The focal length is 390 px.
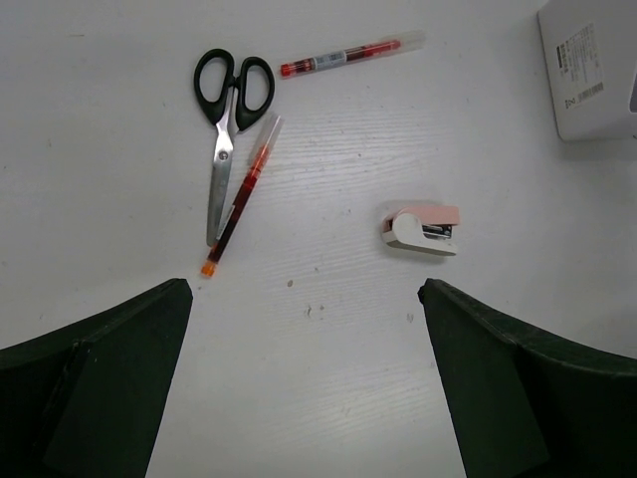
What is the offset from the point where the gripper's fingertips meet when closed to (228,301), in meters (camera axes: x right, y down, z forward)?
(-0.066, 0.028, 0.154)

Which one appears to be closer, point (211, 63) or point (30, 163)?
point (30, 163)

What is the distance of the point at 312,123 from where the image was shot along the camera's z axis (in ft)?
1.09

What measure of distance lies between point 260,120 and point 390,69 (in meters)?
0.13

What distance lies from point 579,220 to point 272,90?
32.2 cm

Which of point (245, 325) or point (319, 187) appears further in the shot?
point (319, 187)

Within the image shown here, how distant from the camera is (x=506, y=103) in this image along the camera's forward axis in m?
0.38

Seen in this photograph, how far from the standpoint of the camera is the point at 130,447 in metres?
0.10

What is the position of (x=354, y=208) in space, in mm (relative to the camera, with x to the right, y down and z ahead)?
(29, -31, 333)

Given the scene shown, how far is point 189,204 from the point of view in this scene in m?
0.30

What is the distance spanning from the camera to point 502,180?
14.51 inches

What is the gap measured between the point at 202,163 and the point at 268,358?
162 millimetres

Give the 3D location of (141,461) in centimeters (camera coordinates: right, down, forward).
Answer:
(-5.1, 6.2, 11.0)

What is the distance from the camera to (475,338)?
0.332 ft

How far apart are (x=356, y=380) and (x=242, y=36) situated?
11.90 inches

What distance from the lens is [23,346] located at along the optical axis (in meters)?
0.09

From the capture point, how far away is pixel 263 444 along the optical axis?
0.30 meters

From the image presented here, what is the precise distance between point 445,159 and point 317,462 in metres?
0.28

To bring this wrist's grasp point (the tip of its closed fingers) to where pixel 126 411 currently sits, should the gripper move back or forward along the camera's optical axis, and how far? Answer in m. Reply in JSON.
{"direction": "back", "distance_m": 0.048}

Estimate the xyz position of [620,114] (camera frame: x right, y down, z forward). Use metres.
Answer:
(0.253, -0.110, 0.326)

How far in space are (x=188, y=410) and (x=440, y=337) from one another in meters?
0.23

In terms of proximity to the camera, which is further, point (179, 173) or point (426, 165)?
point (426, 165)

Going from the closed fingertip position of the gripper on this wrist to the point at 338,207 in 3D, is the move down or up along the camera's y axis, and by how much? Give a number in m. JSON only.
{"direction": "up", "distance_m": 0.047}

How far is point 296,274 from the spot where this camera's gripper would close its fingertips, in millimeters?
168

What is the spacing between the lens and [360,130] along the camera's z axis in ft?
1.12
